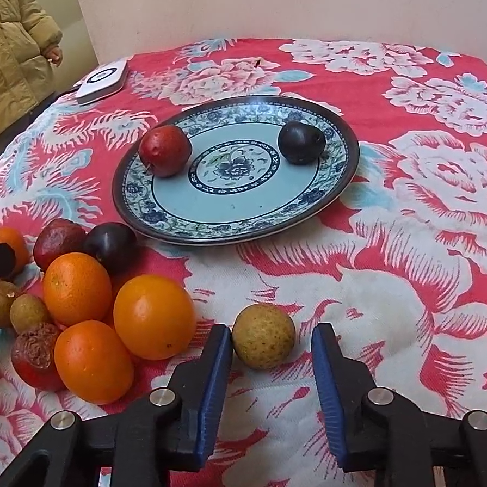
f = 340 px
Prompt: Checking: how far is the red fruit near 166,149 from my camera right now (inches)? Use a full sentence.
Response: The estimated depth of the red fruit near 166,149 from the camera is 7.1 inches.

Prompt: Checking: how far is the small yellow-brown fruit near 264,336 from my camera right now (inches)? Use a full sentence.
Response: The estimated depth of the small yellow-brown fruit near 264,336 from the camera is 4.4 inches.

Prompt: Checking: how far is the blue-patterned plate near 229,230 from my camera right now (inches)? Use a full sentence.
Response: The estimated depth of the blue-patterned plate near 229,230 from the camera is 6.3 inches.

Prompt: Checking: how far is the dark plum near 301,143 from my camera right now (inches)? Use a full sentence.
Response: The estimated depth of the dark plum near 301,143 from the camera is 7.1 inches.

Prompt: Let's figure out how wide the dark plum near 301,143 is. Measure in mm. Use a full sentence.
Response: In reality, the dark plum near 301,143 is 28 millimetres wide.

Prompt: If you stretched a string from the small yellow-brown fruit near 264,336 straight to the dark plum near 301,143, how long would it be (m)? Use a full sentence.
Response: The dark plum near 301,143 lies at a distance from the small yellow-brown fruit near 264,336 of about 0.114 metres.

